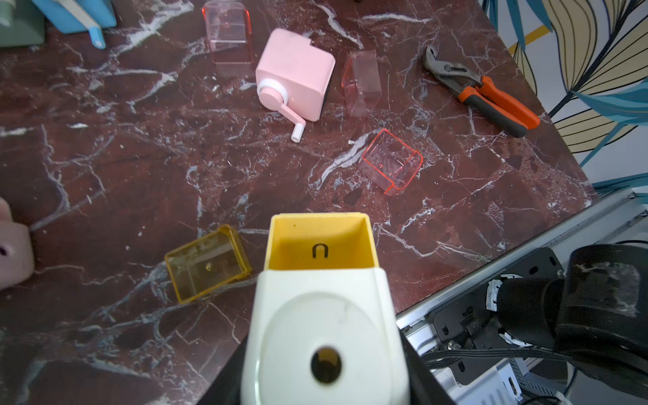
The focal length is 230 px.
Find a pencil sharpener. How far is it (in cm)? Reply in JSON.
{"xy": [322, 281], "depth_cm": 7.6}
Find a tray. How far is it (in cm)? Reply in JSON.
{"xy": [207, 263], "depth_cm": 22.9}
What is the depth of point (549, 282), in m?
0.21
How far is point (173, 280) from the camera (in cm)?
20.9
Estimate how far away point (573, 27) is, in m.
0.37
